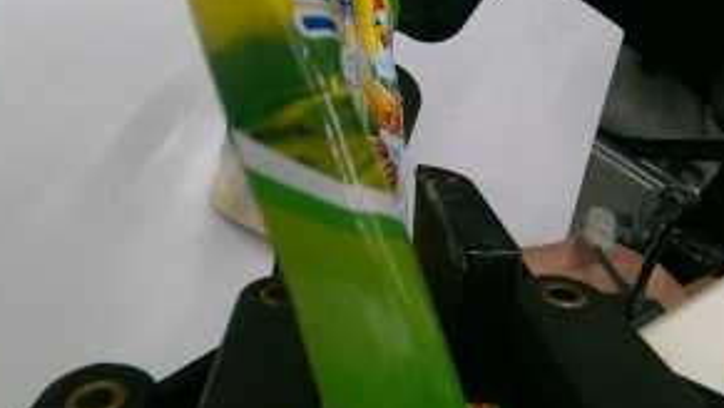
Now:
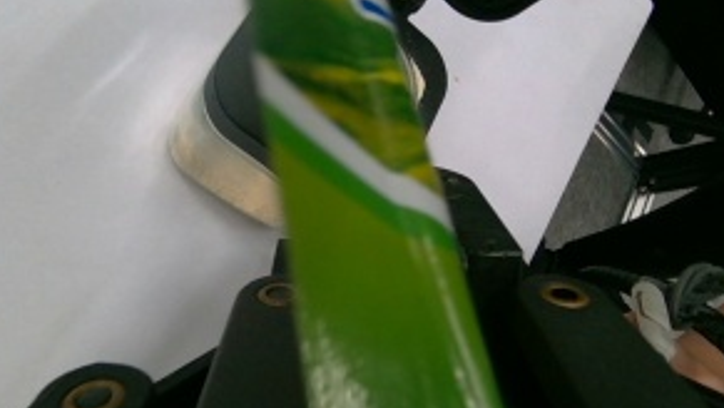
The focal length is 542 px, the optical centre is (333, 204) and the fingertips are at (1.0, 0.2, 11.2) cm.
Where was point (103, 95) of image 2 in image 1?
[157, 166]
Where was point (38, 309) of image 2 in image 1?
[117, 342]
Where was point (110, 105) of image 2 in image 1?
[163, 174]
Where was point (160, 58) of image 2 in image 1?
[197, 136]
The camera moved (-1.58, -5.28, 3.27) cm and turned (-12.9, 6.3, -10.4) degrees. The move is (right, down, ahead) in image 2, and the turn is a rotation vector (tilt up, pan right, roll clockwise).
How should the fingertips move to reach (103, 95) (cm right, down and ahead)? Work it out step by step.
Same point in image 1: (157, 166)
Lens distortion: small
Without the rotation = (157, 166) rotated by (12.9, -6.3, 10.4) degrees = (100, -6)
Shift in y = -6 - 95 = -101 px
Pixels from centre = -6 - 204 = -210 px
Depth = (focal length × move down - pixels from centre × move ahead) / shift = (542 × (-5.28) - (-210) × 3.27) / (-101) = (-2861.76 - (-686.7)) / (-101) = -2175.06 / (-101) = 21.5 cm
Right of the camera = (x - centre x) × depth / focal length = (103 - 333) × 21.5 / 542 = -9.1 cm
Down from the camera = (y - centre y) × depth / focal length = (95 - 204) × 21.5 / 542 = -4.3 cm
Offset = (right, down, depth) - fingertips = (-9.1, -4.3, 21.5) - (1.0, 0.2, 11.2) = (-10.1, -4.5, 10.3) cm
Is that point where the fingertips would close? no
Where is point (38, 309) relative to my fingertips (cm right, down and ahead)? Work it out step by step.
Same point in image 1: (117, 342)
Lens distortion: small
Without the rotation = (117, 342) rotated by (12.9, -6.3, 10.4) degrees = (39, 174)
Shift in y = 174 - 309 = -135 px
Pixels from centre = 174 - 204 = -30 px
Depth = (focal length × move down - pixels from centre × move ahead) / shift = (542 × (-5.28) - (-30) × 3.27) / (-135) = (-2861.76 - (-98.1)) / (-135) = -2763.66 / (-135) = 20.5 cm
Right of the camera = (x - centre x) × depth / focal length = (38 - 333) × 20.5 / 542 = -11.2 cm
Down from the camera = (y - centre y) × depth / focal length = (309 - 204) × 20.5 / 542 = 4.0 cm
Offset = (right, down, depth) - fingertips = (-11.2, 4.0, 20.5) - (1.0, 0.2, 11.2) = (-12.2, 3.8, 9.3) cm
Is that point where the fingertips would close? no
